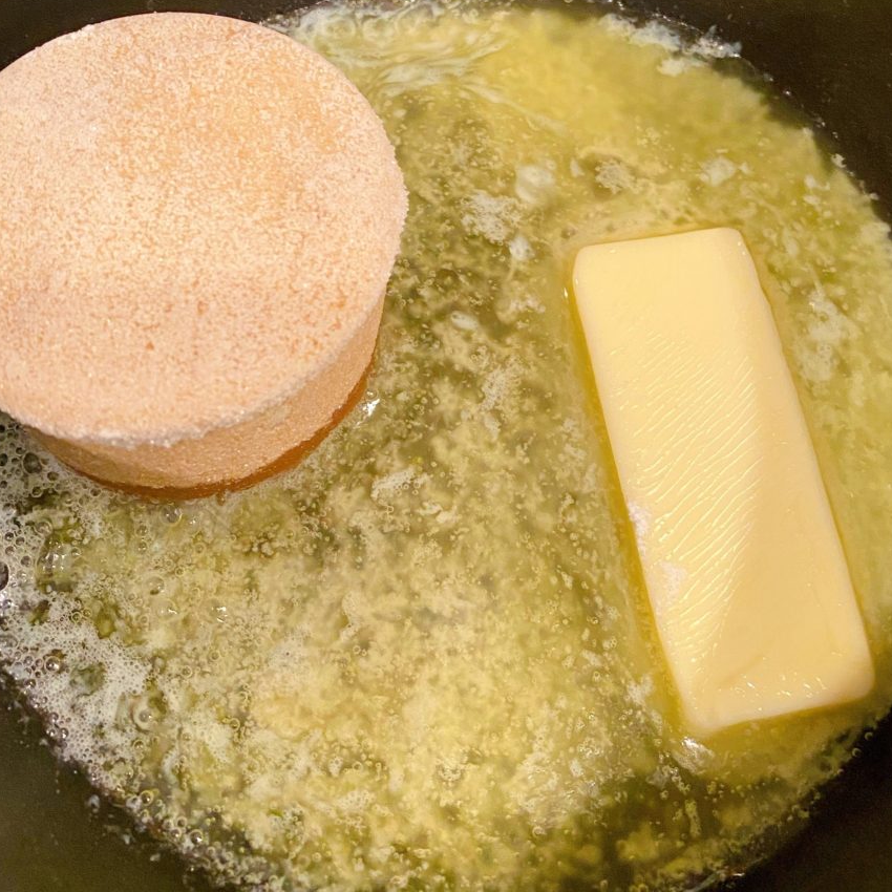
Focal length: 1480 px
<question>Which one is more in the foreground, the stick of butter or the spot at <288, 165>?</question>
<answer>the spot at <288, 165></answer>
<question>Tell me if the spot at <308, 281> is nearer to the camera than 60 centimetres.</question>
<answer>yes</answer>
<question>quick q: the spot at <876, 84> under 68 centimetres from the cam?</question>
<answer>yes</answer>
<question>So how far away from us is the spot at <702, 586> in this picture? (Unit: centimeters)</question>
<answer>approx. 29.3 centimetres</answer>
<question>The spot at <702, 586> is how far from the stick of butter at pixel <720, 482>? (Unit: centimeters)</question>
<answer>approx. 2.1 centimetres</answer>
